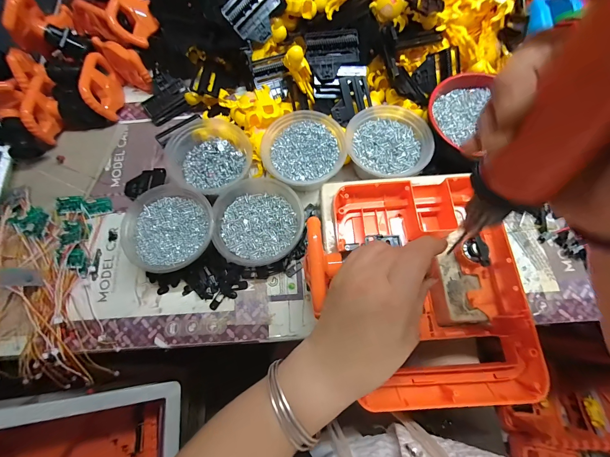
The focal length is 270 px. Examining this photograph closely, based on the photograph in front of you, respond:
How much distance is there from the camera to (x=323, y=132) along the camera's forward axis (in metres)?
0.37

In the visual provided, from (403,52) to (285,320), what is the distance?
44.9 centimetres

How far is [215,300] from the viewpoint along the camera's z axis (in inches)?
13.84

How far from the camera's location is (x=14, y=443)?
0.52m

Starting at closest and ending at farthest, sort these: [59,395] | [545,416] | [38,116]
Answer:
[38,116]
[59,395]
[545,416]

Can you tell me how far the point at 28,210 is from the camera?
389 mm

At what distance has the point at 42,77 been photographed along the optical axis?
40.5 cm

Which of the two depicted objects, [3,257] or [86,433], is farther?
[86,433]

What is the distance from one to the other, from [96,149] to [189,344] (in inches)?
13.13

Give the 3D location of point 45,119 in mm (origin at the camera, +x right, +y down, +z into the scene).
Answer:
(-389, -163, 409)

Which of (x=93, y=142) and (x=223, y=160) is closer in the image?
(x=223, y=160)

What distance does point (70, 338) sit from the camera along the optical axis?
1.118ft

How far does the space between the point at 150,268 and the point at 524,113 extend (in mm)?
354

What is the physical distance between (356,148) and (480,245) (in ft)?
0.61

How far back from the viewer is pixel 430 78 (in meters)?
0.41

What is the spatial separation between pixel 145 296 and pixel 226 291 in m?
0.11

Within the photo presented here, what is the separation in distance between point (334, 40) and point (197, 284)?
384 millimetres

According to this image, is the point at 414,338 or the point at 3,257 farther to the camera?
the point at 3,257

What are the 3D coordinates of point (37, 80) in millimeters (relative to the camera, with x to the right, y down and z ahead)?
(-391, -217, 399)

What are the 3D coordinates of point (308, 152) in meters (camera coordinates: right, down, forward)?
(0.004, -0.103, 0.369)

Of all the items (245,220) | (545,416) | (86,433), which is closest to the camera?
(245,220)

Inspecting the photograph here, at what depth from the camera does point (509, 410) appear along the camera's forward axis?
33.19 inches

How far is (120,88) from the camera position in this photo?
1.468 feet
